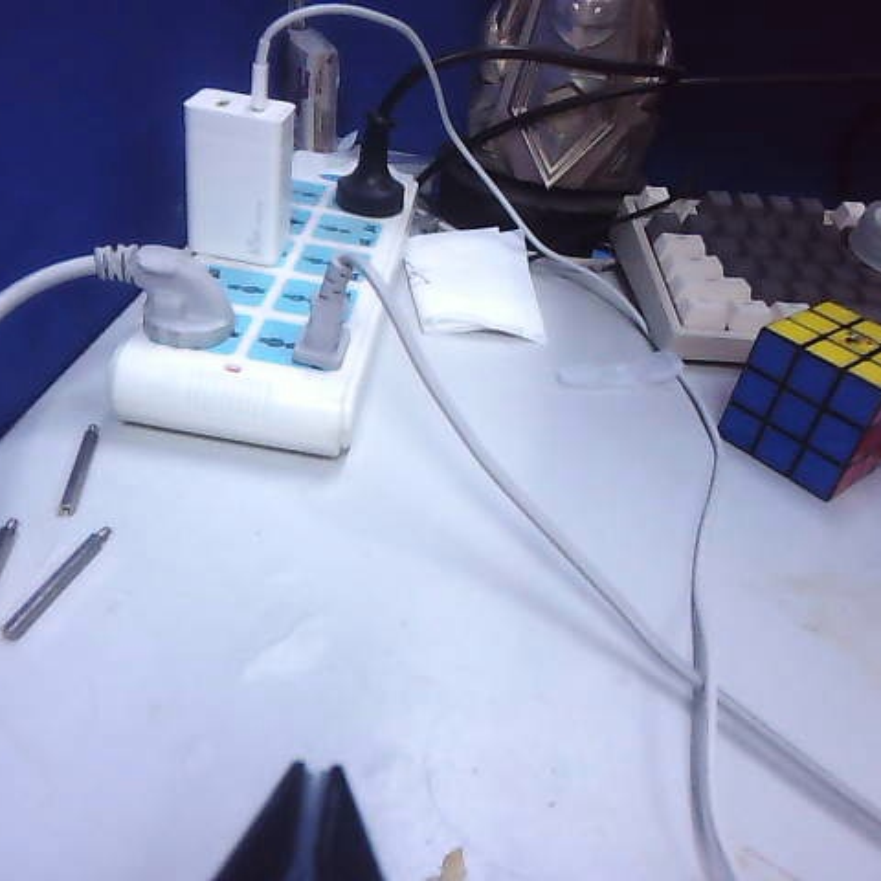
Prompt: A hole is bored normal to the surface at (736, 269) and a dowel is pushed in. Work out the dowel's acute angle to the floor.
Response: 83°

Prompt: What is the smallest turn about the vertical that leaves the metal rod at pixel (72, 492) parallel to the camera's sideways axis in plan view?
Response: 83°

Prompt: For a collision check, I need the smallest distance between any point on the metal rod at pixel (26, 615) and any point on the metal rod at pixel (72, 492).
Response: 16 mm

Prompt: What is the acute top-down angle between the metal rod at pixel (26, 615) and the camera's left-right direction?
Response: 74°

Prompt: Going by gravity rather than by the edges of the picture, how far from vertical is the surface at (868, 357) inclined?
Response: 88°

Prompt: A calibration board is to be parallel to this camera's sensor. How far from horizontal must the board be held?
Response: 53°

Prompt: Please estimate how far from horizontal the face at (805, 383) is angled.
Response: 86°

